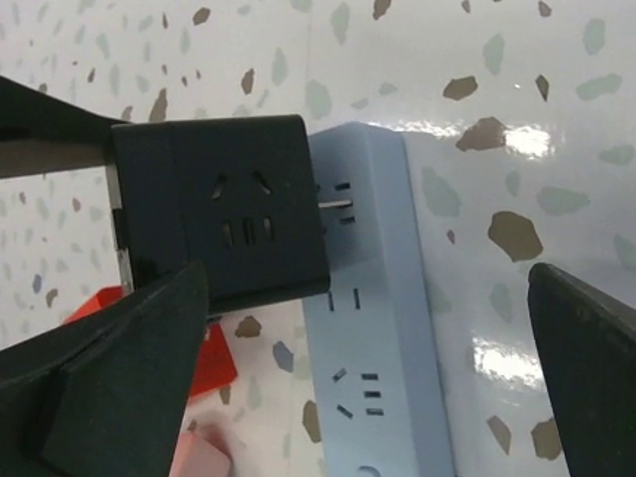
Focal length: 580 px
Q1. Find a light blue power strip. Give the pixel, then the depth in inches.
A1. <382, 375>, 8.1in

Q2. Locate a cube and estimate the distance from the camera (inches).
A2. <222, 215>, 6.8in

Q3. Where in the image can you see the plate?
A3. Not in view.

